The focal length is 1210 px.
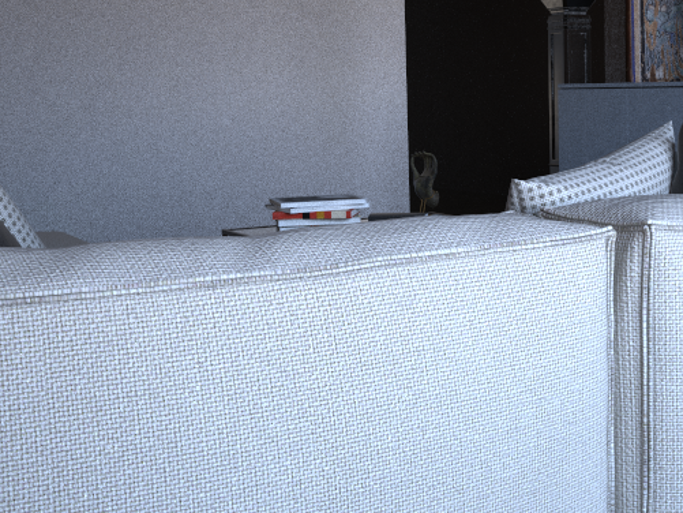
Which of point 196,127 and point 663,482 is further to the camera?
point 196,127

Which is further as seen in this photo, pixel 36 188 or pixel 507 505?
pixel 36 188

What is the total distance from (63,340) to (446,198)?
7879 mm

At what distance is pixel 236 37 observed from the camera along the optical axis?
22.2 ft

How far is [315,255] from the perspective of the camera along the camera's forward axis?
1467 mm

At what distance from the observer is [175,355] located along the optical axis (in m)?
1.34

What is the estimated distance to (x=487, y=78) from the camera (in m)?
9.22

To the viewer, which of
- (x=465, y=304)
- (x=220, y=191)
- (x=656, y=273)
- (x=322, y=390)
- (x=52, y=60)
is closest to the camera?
(x=322, y=390)

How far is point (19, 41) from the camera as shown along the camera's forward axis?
20.7ft

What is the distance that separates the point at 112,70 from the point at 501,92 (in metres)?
3.52

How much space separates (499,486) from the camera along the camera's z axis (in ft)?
4.95

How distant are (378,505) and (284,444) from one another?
142 mm

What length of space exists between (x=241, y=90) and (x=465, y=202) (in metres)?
2.45

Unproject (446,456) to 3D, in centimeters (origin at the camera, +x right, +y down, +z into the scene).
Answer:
(13, 24, 147)

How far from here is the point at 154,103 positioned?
261 inches

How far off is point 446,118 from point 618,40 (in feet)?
7.22

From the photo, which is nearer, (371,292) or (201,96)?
(371,292)

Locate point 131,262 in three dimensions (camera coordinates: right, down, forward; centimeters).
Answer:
(-23, 1, 139)

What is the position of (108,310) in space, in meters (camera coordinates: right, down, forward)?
(-0.25, 0.06, 1.33)

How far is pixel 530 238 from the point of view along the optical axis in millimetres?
1567

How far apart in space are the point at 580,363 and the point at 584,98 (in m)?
3.62

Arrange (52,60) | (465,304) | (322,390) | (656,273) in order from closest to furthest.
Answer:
(322,390)
(465,304)
(656,273)
(52,60)

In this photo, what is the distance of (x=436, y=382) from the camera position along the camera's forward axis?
4.81 ft
